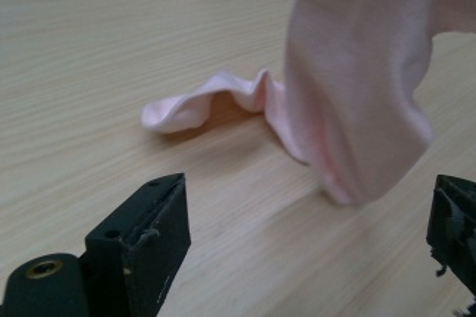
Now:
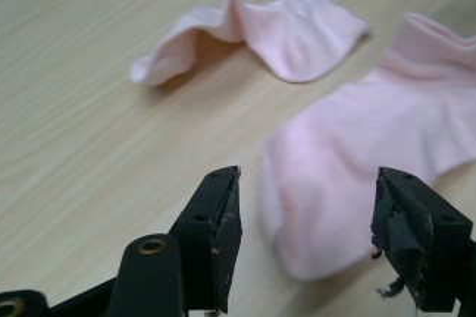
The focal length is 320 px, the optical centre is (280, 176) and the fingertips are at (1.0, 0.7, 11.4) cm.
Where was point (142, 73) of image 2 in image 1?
[158, 119]
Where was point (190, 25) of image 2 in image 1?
[224, 87]
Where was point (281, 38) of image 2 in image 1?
[299, 120]
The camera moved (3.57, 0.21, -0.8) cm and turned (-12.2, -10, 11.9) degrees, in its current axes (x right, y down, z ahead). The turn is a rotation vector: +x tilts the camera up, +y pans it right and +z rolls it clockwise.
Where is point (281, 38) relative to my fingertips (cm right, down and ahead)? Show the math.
Same point in image 1: (299, 120)
Lens distortion: small
With the camera's turn undone = (299, 120) rotated by (12.2, 10, -11.9) degrees = (338, 35)
Disparity in x = 338 - 281 = 57 px
Pixels from centre = 338 - 280 = 58 px
Depth = (focal length · move right - pixels from centre · move ahead) / disparity = (320 · 3.57 - 58 · (-0.8)) / 57 = (1142.4 - (-46.4)) / 57 = 1188.8 / 57 = 20.9 cm
Right of the camera = (x - centre x) · depth / focal length = (281 - 280) · 20.9 / 320 = 0.1 cm
Down from the camera = (y - centre y) · depth / focal length = (38 - 176) · 20.9 / 320 = -9.0 cm
From the fingertips = (right, down, depth) - fingertips = (0.1, -9.0, 20.9) - (1.0, 0.7, 11.4) = (-0.9, -9.7, 9.5) cm
Between the fingers? no
